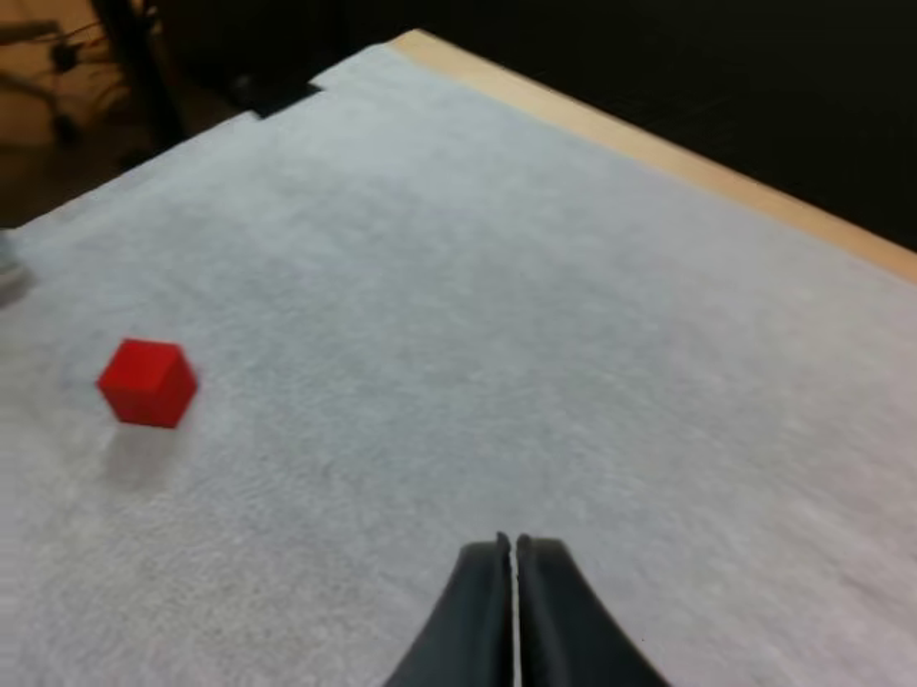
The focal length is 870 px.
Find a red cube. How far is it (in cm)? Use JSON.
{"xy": [148, 381], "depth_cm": 53.3}
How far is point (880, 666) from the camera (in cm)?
42.6
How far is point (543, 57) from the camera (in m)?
1.028
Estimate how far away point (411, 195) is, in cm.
70.8
